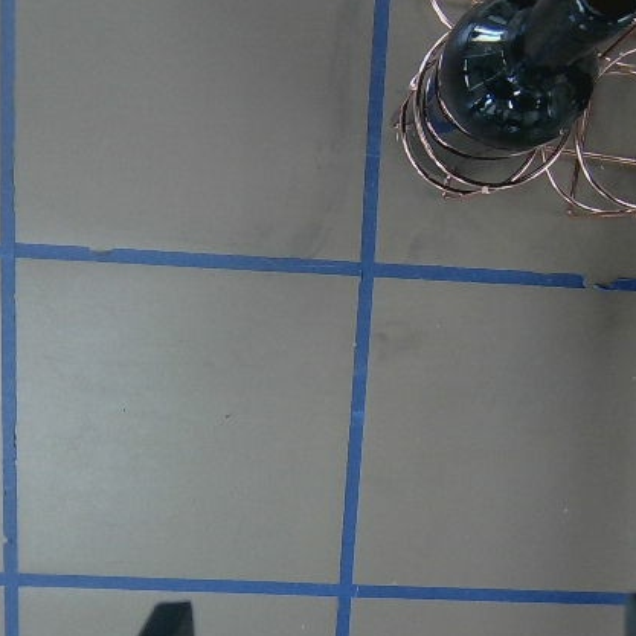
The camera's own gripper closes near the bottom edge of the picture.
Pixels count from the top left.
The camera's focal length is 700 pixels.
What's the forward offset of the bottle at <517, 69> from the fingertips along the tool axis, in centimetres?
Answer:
Measured along the approach axis, the fingertips are short of the bottle at <517, 69> by 14.6 centimetres.
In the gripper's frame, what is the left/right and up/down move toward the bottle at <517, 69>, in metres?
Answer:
In the end effector's frame, pointing the fingers straight at the bottle at <517, 69> calls for a shift of 0.056 metres to the right and 0.163 metres up.
